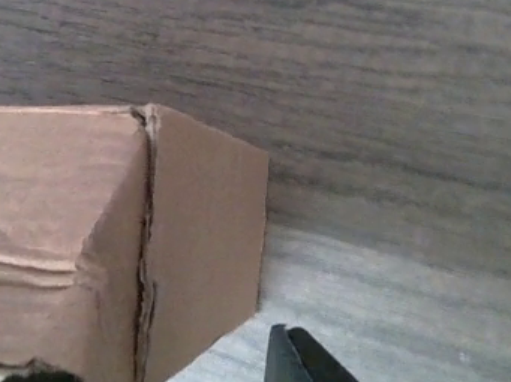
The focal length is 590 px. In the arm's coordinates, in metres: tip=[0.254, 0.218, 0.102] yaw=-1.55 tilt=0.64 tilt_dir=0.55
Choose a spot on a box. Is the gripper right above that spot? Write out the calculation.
Box: at (77, 240)
Where the gripper would land: (281, 293)
Offset right in the image ~ -0.009 m
Offset up in the image ~ 0.020 m
Image right, in the arm's axes = (cos(yaw), sin(yaw)) = (cos(-1.55), sin(-1.55)) = (0.021, -1.000)
Image up, in the arm's axes = (-sin(yaw), cos(yaw)) = (1.000, 0.021)
Move = offset right * image right + offset up * image up = -0.009 * (0.021, -1.000) + 0.020 * (1.000, 0.021) = (0.020, 0.009) m
New position = tip + move = (0.254, 0.218) + (0.020, 0.009) = (0.274, 0.227) m
Length of the move = sqrt(0.020**2 + 0.009**2) = 0.022 m
Lined up (within 0.02 m)? 0.022 >= 0.02, so no
